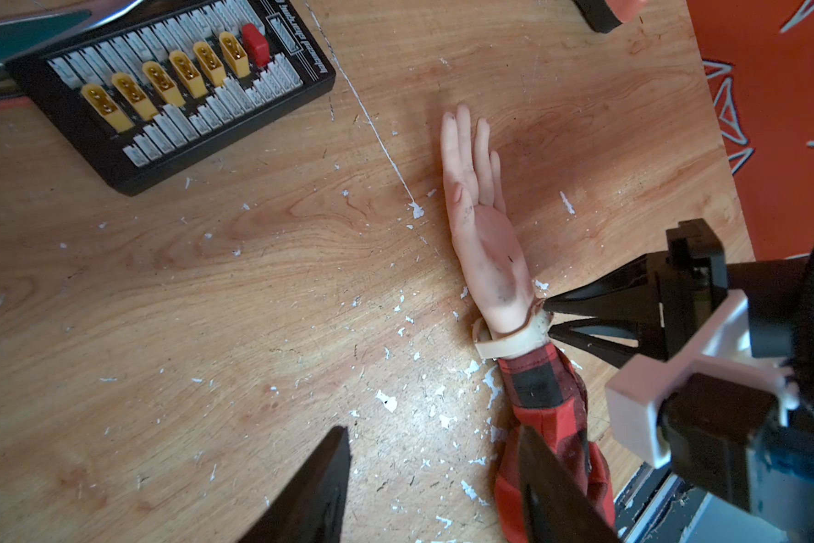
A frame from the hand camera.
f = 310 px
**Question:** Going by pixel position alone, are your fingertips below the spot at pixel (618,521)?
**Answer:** No.

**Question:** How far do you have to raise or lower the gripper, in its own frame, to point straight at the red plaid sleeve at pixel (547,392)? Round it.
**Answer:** 11 cm down.

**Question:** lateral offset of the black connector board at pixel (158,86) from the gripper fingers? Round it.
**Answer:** 15 cm to the left.

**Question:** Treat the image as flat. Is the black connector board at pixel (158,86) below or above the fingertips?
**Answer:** Above.

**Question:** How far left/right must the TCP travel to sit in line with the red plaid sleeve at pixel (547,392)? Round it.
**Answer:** 9 cm to the right.

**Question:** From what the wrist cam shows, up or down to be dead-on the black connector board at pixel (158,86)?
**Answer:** Up.

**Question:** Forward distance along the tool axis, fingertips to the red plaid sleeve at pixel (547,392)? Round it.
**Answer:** 11 cm.

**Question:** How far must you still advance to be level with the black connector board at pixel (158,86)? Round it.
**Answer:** 13 cm.

